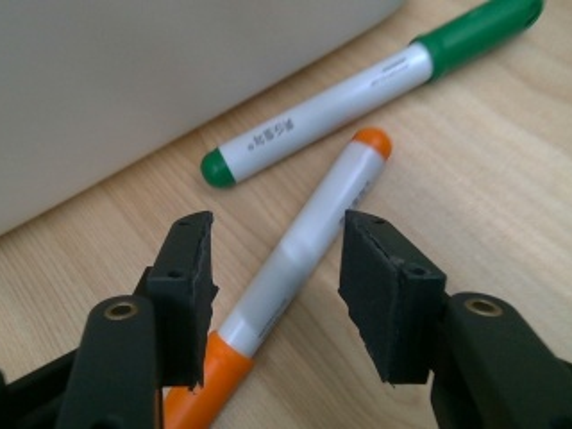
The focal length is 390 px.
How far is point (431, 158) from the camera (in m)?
0.14
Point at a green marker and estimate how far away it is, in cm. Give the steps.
Pixel: (440, 49)
Opposite edges: (363, 71), (381, 104)
Apparent size = √((381 - 363)² + (104 - 71)²) = 38 px
Physical size ≈ 1.3 cm
Distance from the camera = focal length · physical size / apparent size = 390 · 1.3 / 38 = 13.3 cm
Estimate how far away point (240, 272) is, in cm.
14.1
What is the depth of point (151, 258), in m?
0.15
